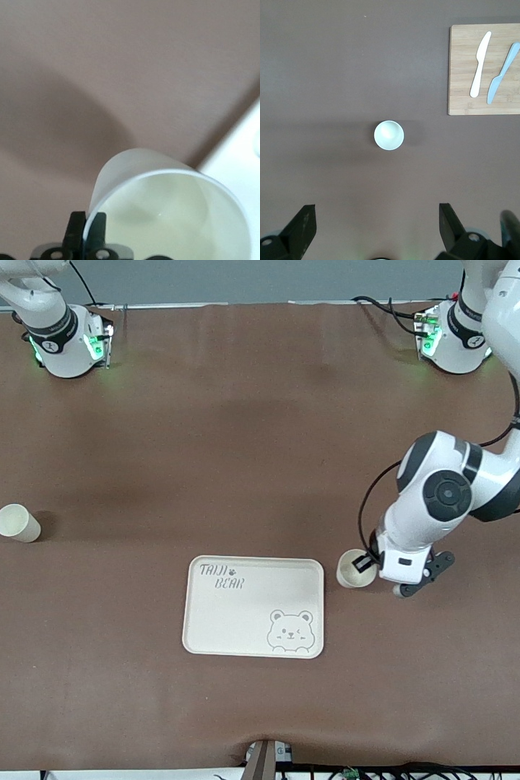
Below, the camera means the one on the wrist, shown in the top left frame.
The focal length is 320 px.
Query: Which has the lower depth value, the cup at 188,208 or the surface at 230,154?
A) the cup at 188,208 B) the surface at 230,154
Result: A
Query: Which has the lower depth value, the surface at 106,170 or the surface at 183,112?
A) the surface at 183,112 B) the surface at 106,170
Result: B
Query: Camera-to-surface at 236,142 range?
A) 26.7 centimeters B) 39.4 centimeters
Result: A
Query: please estimate depth for the surface at 251,30
A) 12.4 centimeters B) 25.1 centimeters
Result: B
Query: What is the depth value of the surface at 259,94?
A) 26.5 centimeters B) 18.1 centimeters C) 38.7 centimeters
Result: A
Query: How far is it from the surface at 236,142 over to the cup at 188,208?
A) 9.1 centimeters B) 14.1 centimeters
Result: A
Query: camera to the surface at 239,192 distance pls
A) 54.4 centimeters B) 7.3 centimeters C) 27.8 centimeters D) 14.2 centimeters
Result: C
